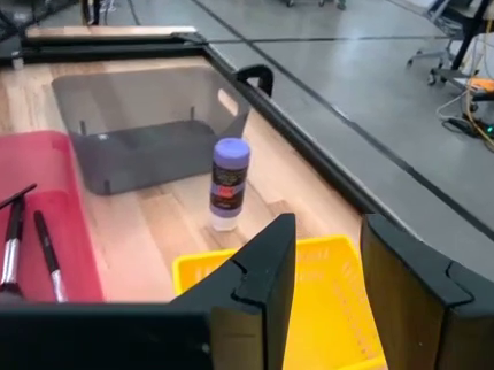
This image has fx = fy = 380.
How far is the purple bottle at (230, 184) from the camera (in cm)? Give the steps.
Actual size: about 2.9 cm
Edge pixels: (212, 183), (243, 185)
Size in the image = sqrt((243 - 212)^2 + (185 - 183)^2) = 31 px
Depth = focal length * actual size / size in the image = 380 * 2.9 / 31 = 35.5 cm
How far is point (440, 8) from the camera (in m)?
3.442
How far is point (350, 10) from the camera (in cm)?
510.8
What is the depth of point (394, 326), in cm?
7.9
